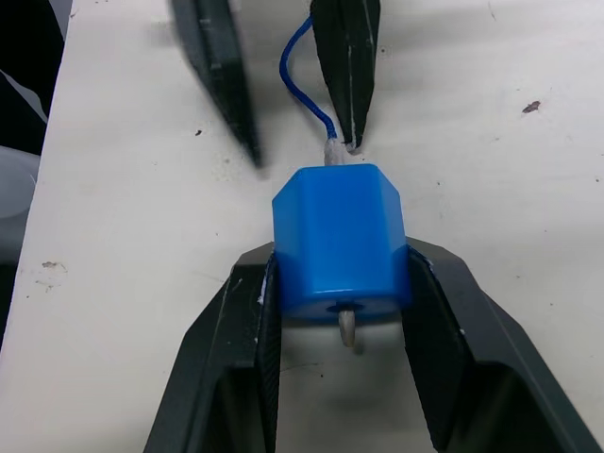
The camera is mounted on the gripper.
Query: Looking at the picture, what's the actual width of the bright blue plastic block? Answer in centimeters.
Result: roughly 3.0 cm
